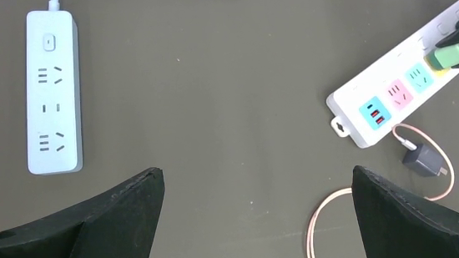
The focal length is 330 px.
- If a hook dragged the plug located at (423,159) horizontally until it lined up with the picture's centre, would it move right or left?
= left
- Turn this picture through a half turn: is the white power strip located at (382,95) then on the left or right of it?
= left
